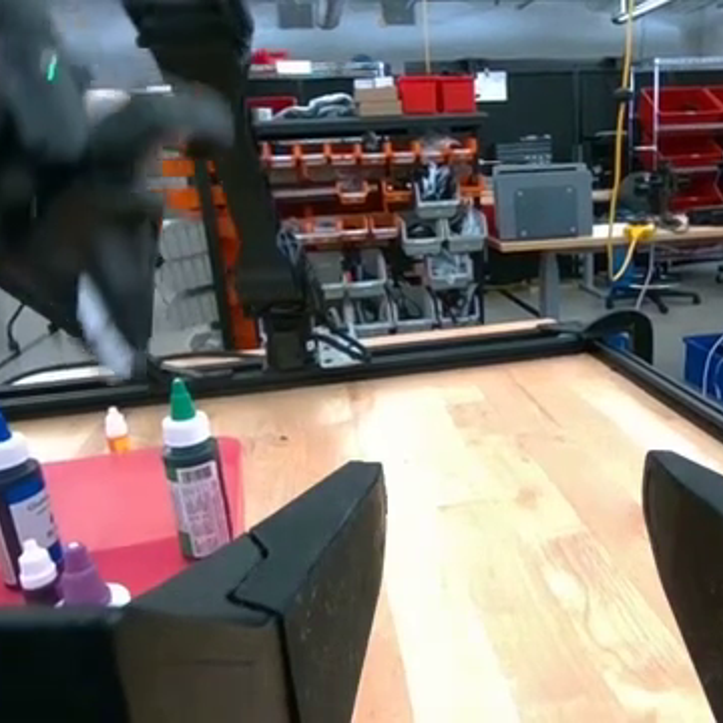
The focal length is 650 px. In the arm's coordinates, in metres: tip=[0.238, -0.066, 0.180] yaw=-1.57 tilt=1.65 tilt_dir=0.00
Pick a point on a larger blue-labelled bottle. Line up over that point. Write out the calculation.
Larger blue-labelled bottle: at (13, 495)
Going straight down, the gripper lands: below the image
Gap right in the image ≈ -0.286 m
Gap up in the image ≈ 0.253 m
Image right, in the arm's axes = (cos(yaw), sin(yaw)) = (cos(-1.57), sin(-1.57)) = (0.001, -1.000)
Image up, in the arm's axes = (-sin(yaw), cos(yaw)) = (1.000, 0.001)
Move = gap right × image right + gap up × image up = -0.286 × (0.001, -1.000) + 0.253 × (1.000, 0.001) = (0.253, 0.286) m
Goal = tip + move = (0.238, -0.066) + (0.253, 0.286) = (0.491, 0.220) m
Distance to move = √(0.253² + 0.286²) = 0.382 m
Lined up already (within 0.02 m)? 0.382 ≥ 0.02, so no
